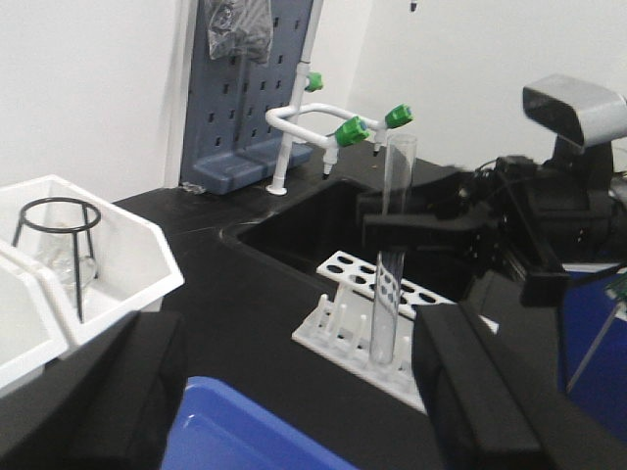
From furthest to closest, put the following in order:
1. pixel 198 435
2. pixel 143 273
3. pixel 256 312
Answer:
pixel 256 312, pixel 143 273, pixel 198 435

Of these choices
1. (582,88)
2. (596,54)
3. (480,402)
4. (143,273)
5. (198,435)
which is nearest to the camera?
(480,402)

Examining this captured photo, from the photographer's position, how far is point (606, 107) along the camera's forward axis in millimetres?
273

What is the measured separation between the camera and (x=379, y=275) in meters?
0.367

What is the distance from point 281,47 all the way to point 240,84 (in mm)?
158

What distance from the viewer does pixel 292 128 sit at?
0.861 metres

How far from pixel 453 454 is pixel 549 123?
10.59 inches

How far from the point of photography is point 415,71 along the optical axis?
1.484 meters

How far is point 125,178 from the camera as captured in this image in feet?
2.835

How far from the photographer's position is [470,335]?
0.104 m

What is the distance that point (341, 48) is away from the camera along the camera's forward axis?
1.444m

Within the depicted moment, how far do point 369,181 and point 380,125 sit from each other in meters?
0.257

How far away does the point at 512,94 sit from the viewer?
1.391 m

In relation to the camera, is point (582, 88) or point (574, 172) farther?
point (574, 172)

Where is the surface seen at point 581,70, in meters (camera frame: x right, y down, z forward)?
(0.752, -0.394, 1.304)

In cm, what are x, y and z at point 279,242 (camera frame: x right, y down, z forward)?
(-4.2, 5.2, 97.3)

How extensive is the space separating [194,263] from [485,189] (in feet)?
1.666

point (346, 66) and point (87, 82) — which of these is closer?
point (87, 82)

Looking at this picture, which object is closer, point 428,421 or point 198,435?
point 198,435

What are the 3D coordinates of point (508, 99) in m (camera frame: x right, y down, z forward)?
(0.599, -0.339, 1.400)

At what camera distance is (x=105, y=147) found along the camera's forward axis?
796 mm

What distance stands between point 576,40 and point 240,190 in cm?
98.3

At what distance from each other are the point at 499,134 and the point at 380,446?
1169 millimetres
